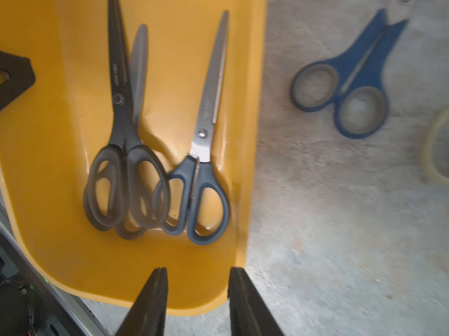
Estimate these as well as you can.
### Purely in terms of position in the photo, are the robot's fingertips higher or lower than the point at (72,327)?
higher

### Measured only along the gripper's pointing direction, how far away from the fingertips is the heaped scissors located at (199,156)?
approx. 9.0 centimetres

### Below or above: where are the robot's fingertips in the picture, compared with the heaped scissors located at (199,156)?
below

